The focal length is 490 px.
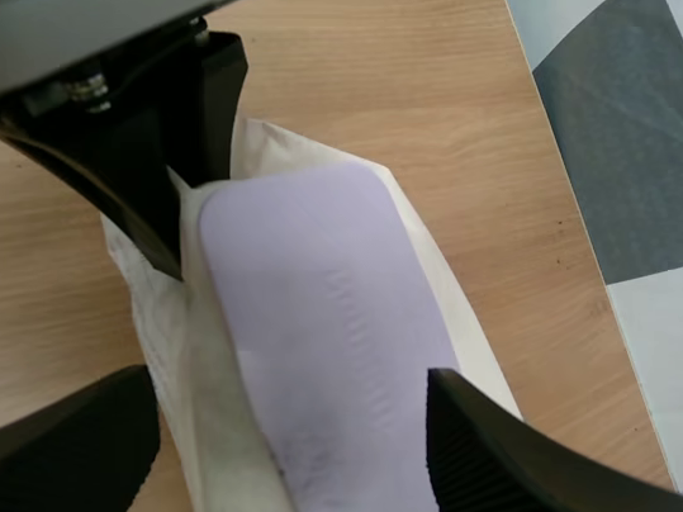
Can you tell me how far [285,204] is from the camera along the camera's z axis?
0.478 ft

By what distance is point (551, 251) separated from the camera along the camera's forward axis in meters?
0.29

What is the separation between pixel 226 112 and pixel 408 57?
168 millimetres

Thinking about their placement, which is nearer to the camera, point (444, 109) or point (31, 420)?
point (31, 420)

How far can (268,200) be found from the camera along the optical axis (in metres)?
0.14

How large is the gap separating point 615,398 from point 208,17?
1.007 ft

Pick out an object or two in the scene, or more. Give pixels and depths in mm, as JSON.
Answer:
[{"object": "lilac lid", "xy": [319, 313], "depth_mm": 143}]

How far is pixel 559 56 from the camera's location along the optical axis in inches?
12.18

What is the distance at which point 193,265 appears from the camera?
13.6cm

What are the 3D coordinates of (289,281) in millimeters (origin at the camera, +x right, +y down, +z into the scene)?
(-15, 7, 140)

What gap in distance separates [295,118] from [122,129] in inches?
5.32

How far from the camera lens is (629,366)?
0.965 ft

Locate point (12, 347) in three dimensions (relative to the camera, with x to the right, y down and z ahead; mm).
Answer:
(-122, 34, 181)

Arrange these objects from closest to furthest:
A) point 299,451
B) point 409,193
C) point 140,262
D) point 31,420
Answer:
1. point 31,420
2. point 299,451
3. point 140,262
4. point 409,193

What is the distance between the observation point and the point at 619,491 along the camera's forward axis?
0.201ft

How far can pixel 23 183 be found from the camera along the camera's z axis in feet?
0.64

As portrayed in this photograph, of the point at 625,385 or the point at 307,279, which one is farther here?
the point at 625,385

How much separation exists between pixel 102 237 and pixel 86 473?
0.13 metres
